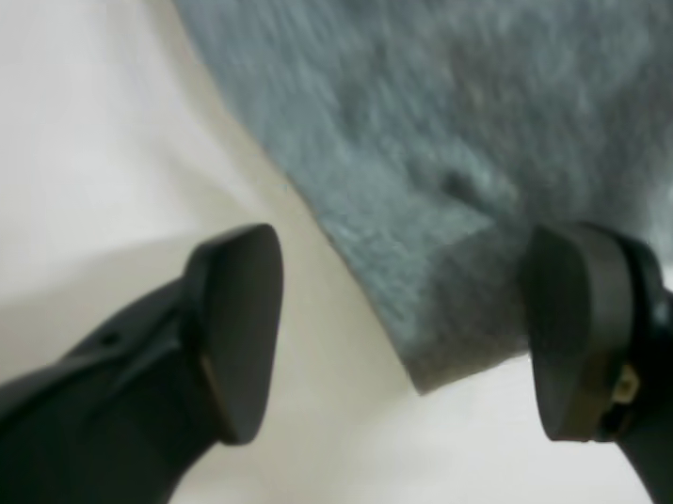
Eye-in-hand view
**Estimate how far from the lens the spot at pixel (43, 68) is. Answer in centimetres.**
15.3 centimetres

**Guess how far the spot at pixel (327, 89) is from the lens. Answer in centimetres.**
12.3 centimetres

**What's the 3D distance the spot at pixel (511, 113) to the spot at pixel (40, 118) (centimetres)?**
12.8 centimetres

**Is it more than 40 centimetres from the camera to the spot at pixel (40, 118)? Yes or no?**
no

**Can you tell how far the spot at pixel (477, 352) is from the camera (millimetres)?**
126 millimetres

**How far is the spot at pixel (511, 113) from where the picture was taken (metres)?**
0.112 metres

